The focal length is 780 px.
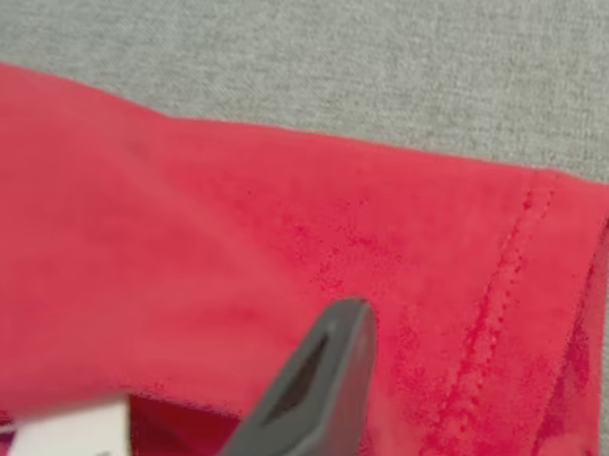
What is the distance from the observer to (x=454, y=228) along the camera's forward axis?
0.154 m

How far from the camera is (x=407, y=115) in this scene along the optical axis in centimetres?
17.9

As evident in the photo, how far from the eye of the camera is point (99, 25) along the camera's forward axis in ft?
0.695

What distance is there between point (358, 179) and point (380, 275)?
0.024 metres

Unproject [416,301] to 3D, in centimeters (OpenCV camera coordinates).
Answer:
(2.1, 1.4, 14.6)

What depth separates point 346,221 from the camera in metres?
0.161

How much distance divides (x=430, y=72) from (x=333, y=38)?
27 mm

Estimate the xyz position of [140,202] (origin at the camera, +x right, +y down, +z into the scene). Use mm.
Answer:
(-32, -5, 173)

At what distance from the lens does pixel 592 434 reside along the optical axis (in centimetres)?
12.2

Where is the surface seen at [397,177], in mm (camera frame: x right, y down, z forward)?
(19, -11, 164)

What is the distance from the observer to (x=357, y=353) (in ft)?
0.329

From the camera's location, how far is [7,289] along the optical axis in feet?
0.550

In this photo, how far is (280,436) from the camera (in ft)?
0.280

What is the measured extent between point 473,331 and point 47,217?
9.2 cm

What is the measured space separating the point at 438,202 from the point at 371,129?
28 millimetres

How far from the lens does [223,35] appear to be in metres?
0.204
